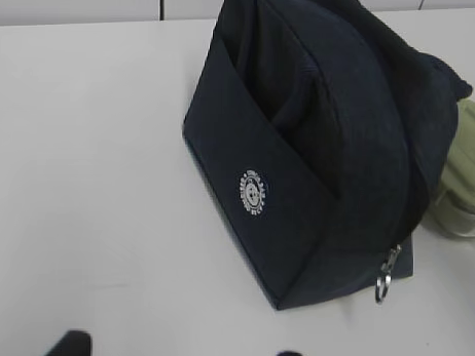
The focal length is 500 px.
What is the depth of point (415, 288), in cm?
41.3
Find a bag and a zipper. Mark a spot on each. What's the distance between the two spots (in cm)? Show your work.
Bag: at (320, 126), depth: about 33.8 cm
Zipper: at (387, 269), depth: about 36.4 cm
Offset across the image: about 11.7 cm
Depth offset = 36.4 - 33.8 = 2.6 cm
Distance = sqrt(offset across the image^2 + depth offset^2) = sqrt(11.7^2 + 2.6^2) = 12.0 cm
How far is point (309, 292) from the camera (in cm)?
37.5
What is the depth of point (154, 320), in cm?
38.1
